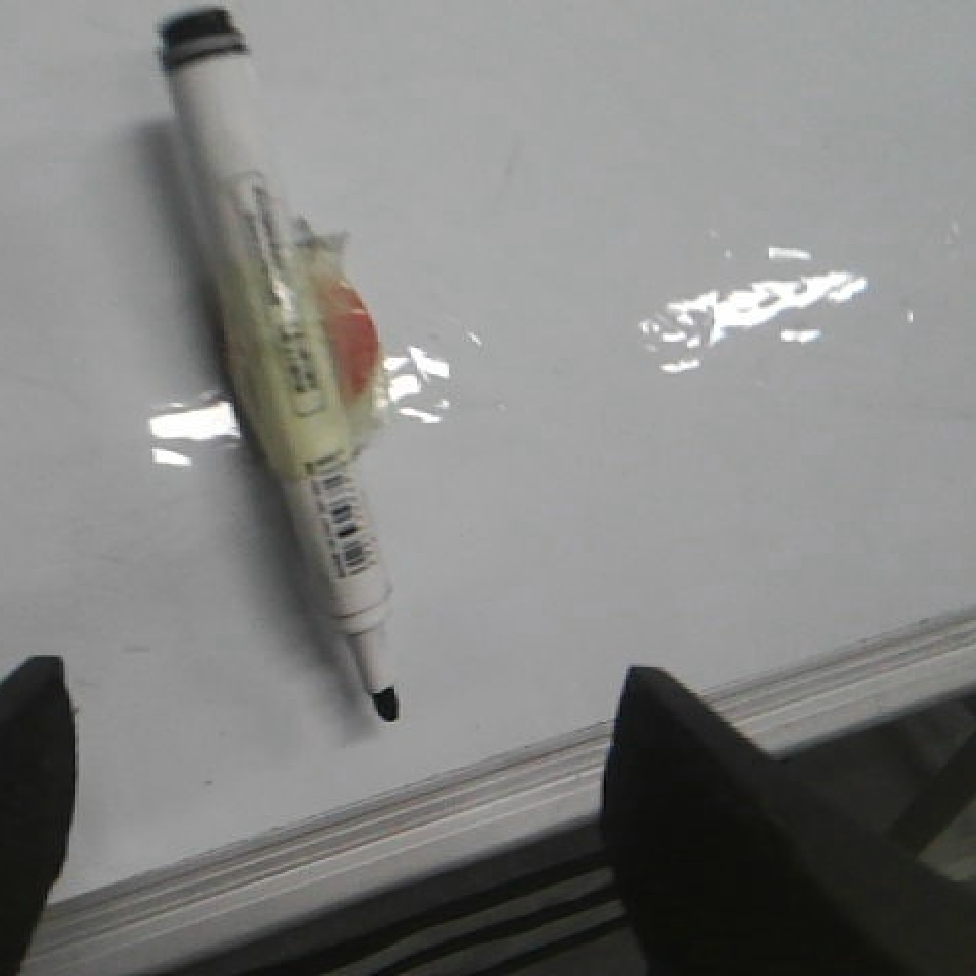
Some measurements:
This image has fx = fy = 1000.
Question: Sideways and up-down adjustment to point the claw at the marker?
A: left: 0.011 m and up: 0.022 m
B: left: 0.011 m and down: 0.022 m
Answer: A: left: 0.011 m and up: 0.022 m

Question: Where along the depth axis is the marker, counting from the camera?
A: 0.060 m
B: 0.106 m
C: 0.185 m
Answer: C: 0.185 m

